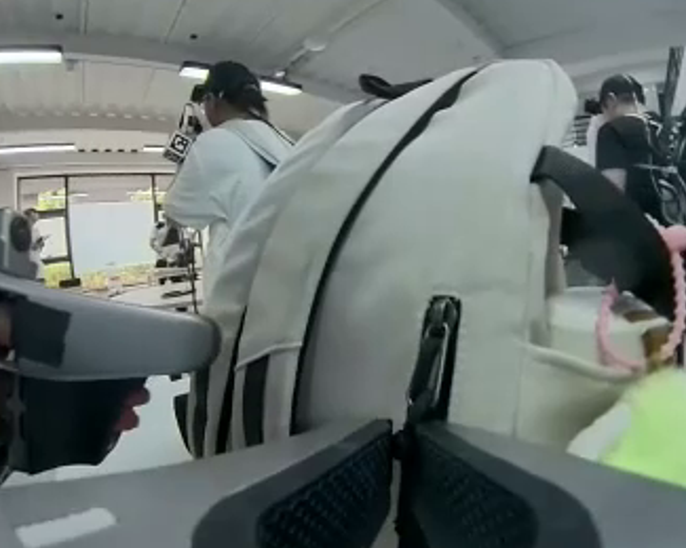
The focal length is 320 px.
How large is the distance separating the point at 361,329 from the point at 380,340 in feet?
0.035

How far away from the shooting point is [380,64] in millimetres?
2997

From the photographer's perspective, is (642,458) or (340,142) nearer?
(642,458)

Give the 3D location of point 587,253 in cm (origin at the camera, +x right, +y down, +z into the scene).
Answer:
(9.2, -0.7, 9.8)

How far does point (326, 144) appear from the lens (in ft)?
0.807

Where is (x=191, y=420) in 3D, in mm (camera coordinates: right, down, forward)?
(-124, 115, 238)

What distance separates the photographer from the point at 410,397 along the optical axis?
0.375 feet

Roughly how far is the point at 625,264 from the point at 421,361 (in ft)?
0.280

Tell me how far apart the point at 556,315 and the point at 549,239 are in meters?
0.029

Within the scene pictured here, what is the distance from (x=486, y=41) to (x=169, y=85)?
3.256 meters

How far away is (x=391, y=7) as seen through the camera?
2082 mm

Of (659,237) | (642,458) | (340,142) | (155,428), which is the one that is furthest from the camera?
(155,428)

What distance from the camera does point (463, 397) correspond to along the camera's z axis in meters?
0.097

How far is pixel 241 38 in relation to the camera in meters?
2.445

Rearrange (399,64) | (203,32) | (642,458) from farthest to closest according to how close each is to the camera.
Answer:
(399,64) → (203,32) → (642,458)

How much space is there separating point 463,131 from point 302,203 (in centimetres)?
10.2

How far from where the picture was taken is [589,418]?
0.077 metres

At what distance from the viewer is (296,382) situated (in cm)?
14.4

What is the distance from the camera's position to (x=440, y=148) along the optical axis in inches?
5.79

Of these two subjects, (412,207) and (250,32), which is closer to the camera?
(412,207)

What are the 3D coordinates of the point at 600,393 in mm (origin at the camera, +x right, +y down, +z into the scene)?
(81, 40, 78)

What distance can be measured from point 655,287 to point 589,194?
44 millimetres

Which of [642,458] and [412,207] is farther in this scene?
[412,207]
